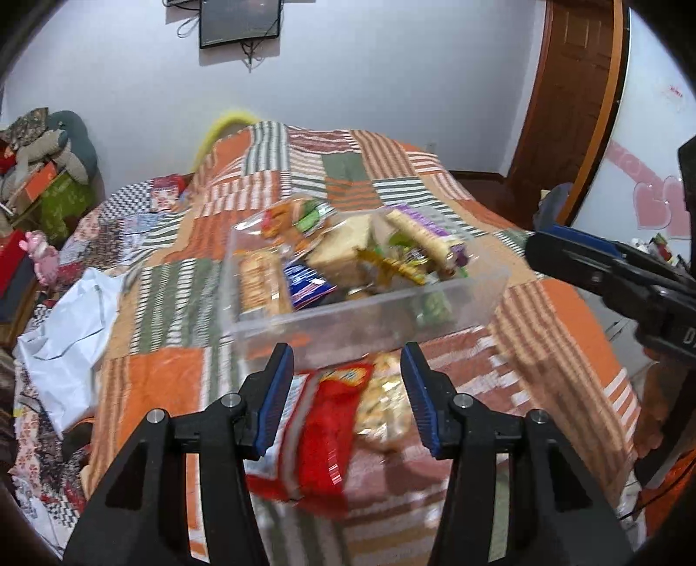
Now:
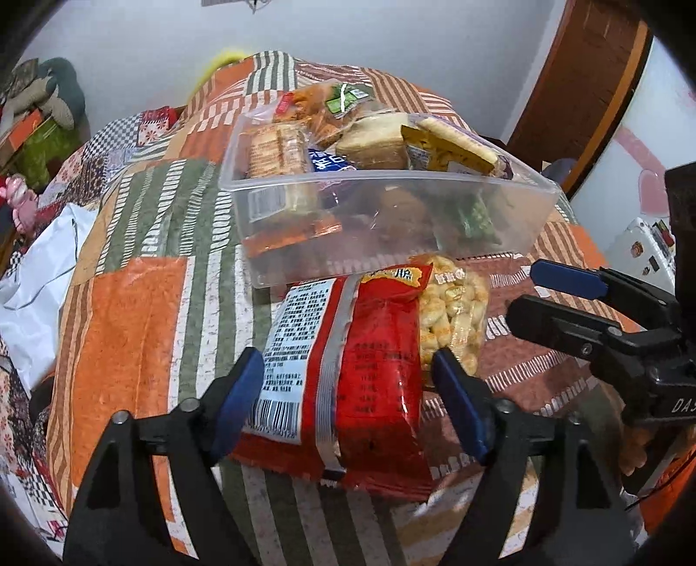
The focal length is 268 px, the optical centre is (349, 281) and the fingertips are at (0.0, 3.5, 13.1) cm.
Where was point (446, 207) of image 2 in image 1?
[403, 304]
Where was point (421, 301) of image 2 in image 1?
[362, 393]
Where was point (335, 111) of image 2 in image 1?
[305, 229]
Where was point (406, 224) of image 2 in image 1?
[365, 327]
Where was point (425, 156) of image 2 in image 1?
[374, 271]
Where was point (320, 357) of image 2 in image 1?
[290, 429]
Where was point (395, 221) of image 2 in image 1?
[356, 326]
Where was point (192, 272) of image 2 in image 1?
[209, 361]
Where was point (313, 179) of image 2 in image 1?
[280, 320]
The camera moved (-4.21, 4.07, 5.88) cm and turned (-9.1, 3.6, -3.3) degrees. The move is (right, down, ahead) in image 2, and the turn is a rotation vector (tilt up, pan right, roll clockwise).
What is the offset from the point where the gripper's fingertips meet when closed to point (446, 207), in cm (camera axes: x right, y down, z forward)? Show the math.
Same point in image 1: (403, 304)
Lens distortion: too large to triangulate
Depth by eye ≈ 14.9 cm
Right of the camera ≈ 5.9 cm
Down from the camera ≈ -4.5 cm
From the fingertips = (right, down, depth) - fingertips = (5.9, -4.5, 14.9) - (0.0, 3.5, 13.1) = (5.9, -8.0, 1.8) cm
Between the fingers? no
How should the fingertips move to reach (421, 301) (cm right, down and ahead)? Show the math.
Same point in image 1: (362, 393)
Lens distortion: small
Corrected for the turn = (362, 393) rotated by (9.1, -3.6, 3.3) degrees = (340, 346)
Disparity in x = 340 - 421 = -81 px
Pixels from centre = 340 - 349 = -9 px
Depth = (focal length × move right - pixels from centre × move ahead) / disparity = (268 × (-4.21) - (-9) × 5.88) / (-81) = (-1128.28 - (-52.92)) / (-81) = -1075.36 / (-81) = 13.3 cm
Right of the camera = (x - centre x) × depth / focal length = (421 - 349) × 13.3 / 268 = 3.6 cm
Down from the camera = (y - centre y) × depth / focal length = (301 - 281) × 13.3 / 268 = 1.0 cm
From the fingertips = (right, down, depth) - fingertips = (3.6, 1.0, 13.3) - (0.0, 3.5, 13.1) = (3.6, -2.5, 0.2) cm
Between the fingers? no
